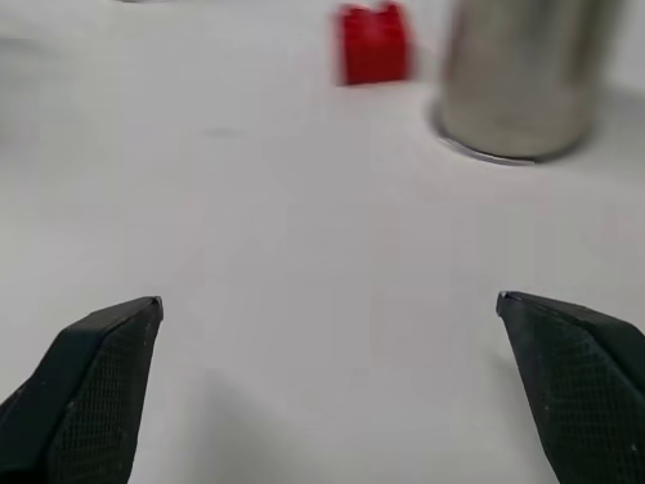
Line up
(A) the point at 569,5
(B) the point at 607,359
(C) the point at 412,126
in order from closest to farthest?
(B) the point at 607,359, (A) the point at 569,5, (C) the point at 412,126

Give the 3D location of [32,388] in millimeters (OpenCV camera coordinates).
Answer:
(-37, 19, 62)

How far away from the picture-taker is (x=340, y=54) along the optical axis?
23.5 cm

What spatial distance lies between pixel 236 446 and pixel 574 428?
0.07 m

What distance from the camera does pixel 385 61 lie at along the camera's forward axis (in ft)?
0.77

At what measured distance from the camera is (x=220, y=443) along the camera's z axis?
0.11 metres

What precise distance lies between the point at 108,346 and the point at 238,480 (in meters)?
0.05

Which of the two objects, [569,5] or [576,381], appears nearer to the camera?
[576,381]

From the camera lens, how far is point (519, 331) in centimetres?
10.0

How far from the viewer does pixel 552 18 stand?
6.55 inches

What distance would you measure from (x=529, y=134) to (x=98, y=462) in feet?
0.60

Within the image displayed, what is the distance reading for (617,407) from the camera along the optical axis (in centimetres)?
7.0

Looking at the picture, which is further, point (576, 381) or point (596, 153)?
point (596, 153)

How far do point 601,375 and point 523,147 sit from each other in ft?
0.46

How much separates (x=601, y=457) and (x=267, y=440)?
67 mm

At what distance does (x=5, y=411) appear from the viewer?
2.33 inches

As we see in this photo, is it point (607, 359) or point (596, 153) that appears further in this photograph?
point (596, 153)

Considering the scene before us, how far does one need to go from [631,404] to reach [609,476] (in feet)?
0.04

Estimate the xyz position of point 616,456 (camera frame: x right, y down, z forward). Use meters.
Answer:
(0.039, 0.029, 0.069)

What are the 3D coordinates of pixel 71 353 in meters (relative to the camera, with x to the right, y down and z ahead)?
(-0.035, 0.016, 0.068)

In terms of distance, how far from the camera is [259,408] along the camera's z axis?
0.12 meters

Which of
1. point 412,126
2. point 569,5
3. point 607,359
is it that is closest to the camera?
point 607,359

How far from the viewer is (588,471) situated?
74 millimetres
